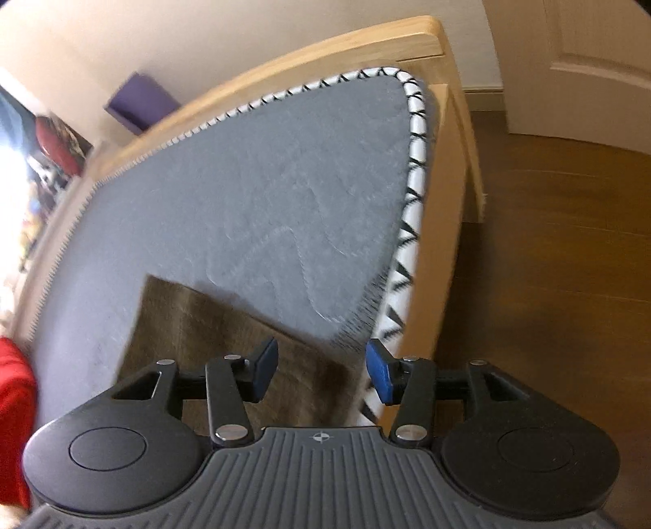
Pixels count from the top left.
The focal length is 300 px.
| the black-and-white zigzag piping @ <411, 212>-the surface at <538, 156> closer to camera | The black-and-white zigzag piping @ <411, 212> |
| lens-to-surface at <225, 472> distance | 4.6 centimetres |
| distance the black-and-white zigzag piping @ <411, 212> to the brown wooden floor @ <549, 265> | 46.8 centimetres |
